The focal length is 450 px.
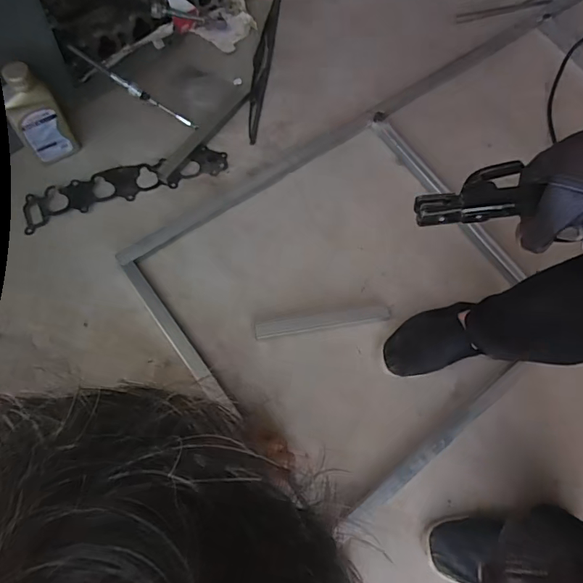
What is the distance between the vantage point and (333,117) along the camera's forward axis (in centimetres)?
98.1

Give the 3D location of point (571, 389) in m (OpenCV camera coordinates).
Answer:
(0.519, 0.181, 0.842)

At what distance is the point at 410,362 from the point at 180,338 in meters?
0.394

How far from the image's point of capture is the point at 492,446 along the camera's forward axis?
31.11 inches

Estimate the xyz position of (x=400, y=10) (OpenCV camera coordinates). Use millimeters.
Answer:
(269, -692, 1118)

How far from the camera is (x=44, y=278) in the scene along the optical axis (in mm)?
782

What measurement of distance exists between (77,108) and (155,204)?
0.246 meters

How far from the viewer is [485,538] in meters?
0.704

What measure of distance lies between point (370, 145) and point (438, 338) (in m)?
0.423

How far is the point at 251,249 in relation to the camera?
870 mm

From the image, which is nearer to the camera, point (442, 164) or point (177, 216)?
point (177, 216)

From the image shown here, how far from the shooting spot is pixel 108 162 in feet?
2.917

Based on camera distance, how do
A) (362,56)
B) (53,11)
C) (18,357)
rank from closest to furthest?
1. (18,357)
2. (53,11)
3. (362,56)

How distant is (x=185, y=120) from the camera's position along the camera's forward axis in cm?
91.7

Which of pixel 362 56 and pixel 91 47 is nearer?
pixel 91 47

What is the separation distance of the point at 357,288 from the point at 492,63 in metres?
0.659

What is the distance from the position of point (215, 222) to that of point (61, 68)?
0.411 metres

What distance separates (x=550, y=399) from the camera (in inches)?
32.74

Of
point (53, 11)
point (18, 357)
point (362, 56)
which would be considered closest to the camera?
point (18, 357)

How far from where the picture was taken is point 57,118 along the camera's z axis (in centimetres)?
79.5

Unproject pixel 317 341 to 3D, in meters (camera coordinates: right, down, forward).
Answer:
(0.047, 0.087, 0.799)

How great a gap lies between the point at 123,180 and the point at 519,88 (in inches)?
35.33

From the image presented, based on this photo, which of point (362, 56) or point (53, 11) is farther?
point (362, 56)
